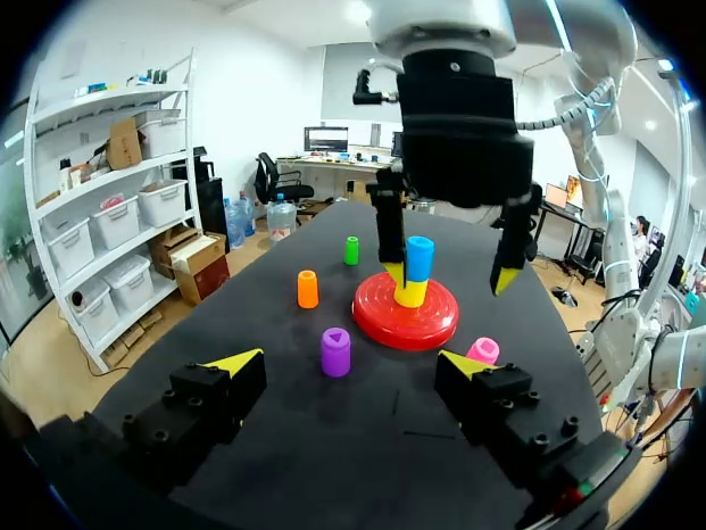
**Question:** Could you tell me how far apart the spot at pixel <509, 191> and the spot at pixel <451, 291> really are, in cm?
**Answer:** 38.0 centimeters

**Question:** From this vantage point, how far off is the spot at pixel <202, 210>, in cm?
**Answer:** 169.9 centimeters

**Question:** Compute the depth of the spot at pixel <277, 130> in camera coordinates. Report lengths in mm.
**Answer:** 2694 millimeters

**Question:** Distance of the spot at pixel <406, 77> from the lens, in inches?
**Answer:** 3.9 inches

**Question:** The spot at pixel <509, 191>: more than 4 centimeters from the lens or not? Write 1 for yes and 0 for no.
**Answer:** 1

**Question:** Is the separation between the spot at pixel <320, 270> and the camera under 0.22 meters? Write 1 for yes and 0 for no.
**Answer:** 0

